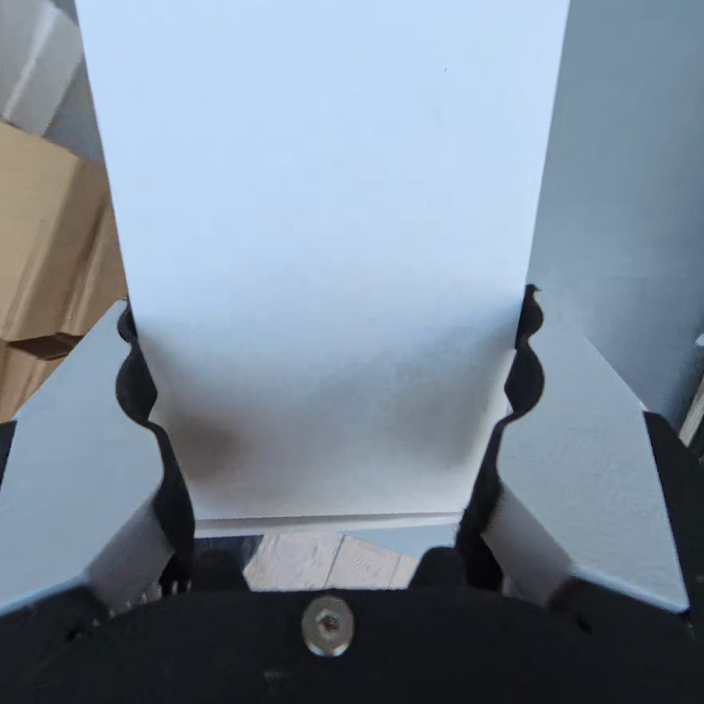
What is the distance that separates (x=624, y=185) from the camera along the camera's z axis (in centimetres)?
43.6

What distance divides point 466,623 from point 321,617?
0.017 meters

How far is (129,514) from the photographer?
67 millimetres

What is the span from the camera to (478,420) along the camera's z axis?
0.452 feet

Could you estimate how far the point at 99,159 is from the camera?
407 mm

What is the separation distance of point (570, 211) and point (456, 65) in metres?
0.402

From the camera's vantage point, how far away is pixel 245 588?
0.195 feet

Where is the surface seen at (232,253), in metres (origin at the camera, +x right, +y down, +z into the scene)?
(-0.030, -0.025, 0.106)

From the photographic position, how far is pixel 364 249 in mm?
109

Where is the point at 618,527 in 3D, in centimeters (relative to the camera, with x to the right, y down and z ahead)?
(3.8, 2.5, 6.8)

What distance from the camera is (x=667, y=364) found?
0.462 meters

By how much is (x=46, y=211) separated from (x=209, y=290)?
0.563 feet

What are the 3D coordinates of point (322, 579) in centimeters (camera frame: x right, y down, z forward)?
(-8.4, 61.4, 125.9)

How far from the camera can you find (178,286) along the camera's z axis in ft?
0.358

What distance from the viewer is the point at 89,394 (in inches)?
3.43
